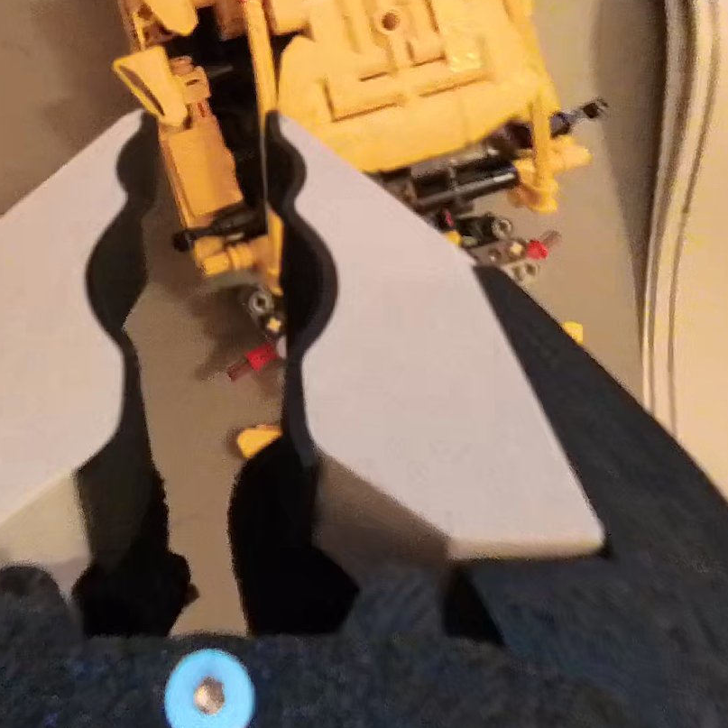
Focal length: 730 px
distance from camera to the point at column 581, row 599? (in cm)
7.0 cm.

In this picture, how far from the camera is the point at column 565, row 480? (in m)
0.077 m.

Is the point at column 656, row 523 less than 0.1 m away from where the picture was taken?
Yep.

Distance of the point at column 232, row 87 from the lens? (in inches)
7.5 in.

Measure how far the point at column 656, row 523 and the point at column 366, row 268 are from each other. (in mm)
41 mm.

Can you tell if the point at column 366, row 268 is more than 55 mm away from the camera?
Yep.

